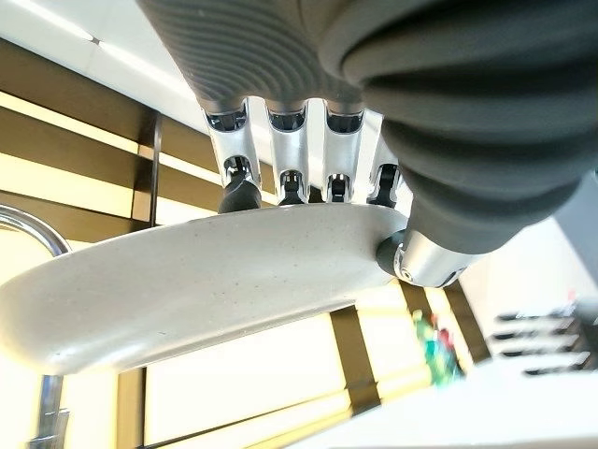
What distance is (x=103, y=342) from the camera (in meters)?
0.089

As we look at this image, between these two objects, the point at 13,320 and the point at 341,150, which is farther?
the point at 341,150

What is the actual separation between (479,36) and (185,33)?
57mm

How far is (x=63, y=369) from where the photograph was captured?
0.092m

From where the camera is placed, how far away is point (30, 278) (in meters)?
0.088

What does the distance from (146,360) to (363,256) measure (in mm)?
87

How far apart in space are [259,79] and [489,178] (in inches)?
2.37

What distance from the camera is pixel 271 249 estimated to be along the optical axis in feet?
0.321

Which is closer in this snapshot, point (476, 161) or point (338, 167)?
point (476, 161)

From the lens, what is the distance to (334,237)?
0.106 metres

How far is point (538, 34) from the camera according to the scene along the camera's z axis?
3.7cm

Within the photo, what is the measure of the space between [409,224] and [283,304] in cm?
5.4

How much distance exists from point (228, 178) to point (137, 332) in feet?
0.263

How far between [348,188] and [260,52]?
10.5 centimetres

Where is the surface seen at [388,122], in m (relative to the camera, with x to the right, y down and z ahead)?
(0.018, -0.025, 0.062)

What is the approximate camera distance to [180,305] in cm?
9.3

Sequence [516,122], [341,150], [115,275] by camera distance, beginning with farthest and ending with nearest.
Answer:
[341,150] → [115,275] → [516,122]

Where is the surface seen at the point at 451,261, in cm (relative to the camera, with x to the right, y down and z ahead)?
(4.4, 0.6, 8.8)

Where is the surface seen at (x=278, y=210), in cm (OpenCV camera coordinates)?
(-0.8, -1.0, 9.8)

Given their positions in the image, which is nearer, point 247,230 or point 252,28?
point 252,28

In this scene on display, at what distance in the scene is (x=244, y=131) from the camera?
12.9 centimetres

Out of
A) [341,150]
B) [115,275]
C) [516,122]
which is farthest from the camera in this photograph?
[341,150]

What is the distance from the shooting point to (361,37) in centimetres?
4.8
